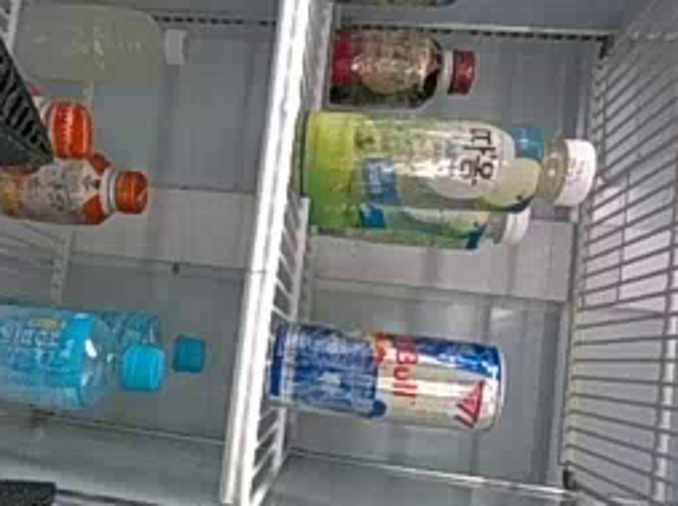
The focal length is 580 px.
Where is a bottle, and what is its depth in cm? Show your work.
Position in the image: (44, 357)
Edge pixels: (5, 396), (16, 308)
Size in the image = √((16 − 5)² + (396 − 308)²) = 89 px
Real size ≈ 5.8 cm
Distance = focal length × real size / size in the image = 580 × 5.8 / 89 = 37.8 cm
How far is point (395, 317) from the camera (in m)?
0.635
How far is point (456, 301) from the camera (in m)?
0.625
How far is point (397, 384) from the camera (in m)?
0.328
